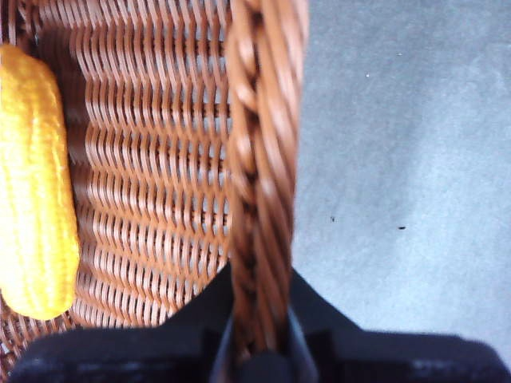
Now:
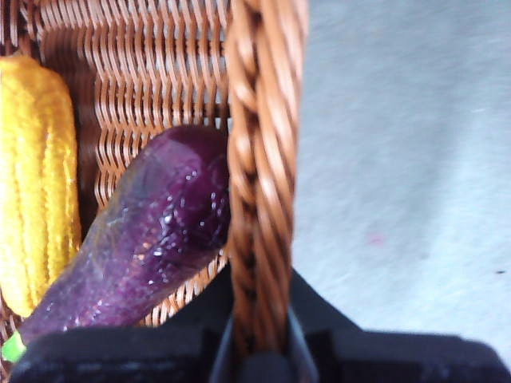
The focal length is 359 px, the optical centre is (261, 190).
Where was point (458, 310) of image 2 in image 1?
[366, 267]
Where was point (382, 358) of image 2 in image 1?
on the gripper
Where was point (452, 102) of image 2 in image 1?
[345, 68]
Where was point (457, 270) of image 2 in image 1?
[362, 229]
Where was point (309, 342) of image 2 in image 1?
on the gripper
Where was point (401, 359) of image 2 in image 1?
on the gripper
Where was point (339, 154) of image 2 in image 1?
hidden
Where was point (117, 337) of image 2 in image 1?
on the gripper
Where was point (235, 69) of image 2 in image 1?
moved
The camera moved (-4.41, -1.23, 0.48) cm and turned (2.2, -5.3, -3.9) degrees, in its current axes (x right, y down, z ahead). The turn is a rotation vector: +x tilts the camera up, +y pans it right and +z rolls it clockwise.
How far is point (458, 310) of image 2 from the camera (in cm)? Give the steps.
Same point in image 1: (366, 267)
Lens distortion: small
With the camera's turn undone = (366, 267) rotated by (-2.2, 5.3, 3.9) degrees = (398, 293)
Parallax in x = 398 - 458 = -60 px
Pixels from centre = 398 - 261 = 137 px
Depth = (focal length · move right - pixels from centre · move ahead) / parallax = (359 · (-4.41) - 137 · 0.48) / (-60) = (-1583.19 - 65.76) / (-60) = -1648.95 / (-60) = 27.5 cm
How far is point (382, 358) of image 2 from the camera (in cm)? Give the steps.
Same point in image 1: it moves with the camera, so can't triangulate
Depth ≈ 5.4 cm
